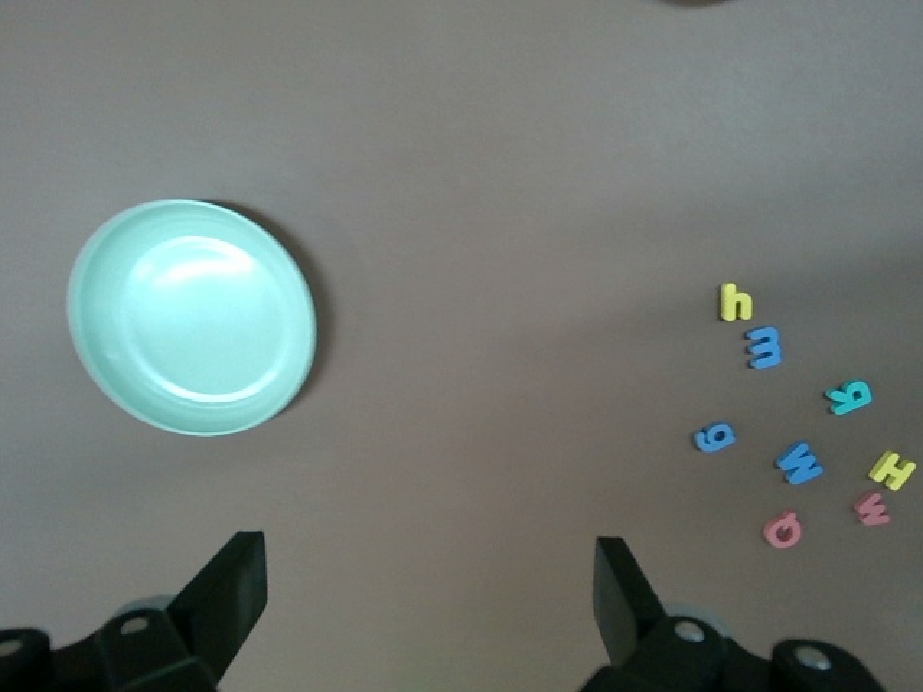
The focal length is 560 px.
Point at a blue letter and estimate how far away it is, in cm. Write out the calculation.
Location: (767, 352)
Edge pixels: (761, 328), (766, 367)
Apparent size = √((766 − 761)² + (367 − 328)²) = 39 px
Actual size ≈ 3.6 cm
Depth = focal length × actual size / apparent size = 560 × 3.6 / 39 = 51.7 cm
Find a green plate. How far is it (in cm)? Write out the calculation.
Location: (193, 323)
Edge pixels: (68, 317), (315, 317)
Apparent size = 315 − 68 = 247 px
Actual size ≈ 20.2 cm
Depth = focal length × actual size / apparent size = 560 × 20.2 / 247 = 45.8 cm
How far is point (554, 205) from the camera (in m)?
0.470
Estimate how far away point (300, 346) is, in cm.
47.3
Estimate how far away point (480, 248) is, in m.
0.477
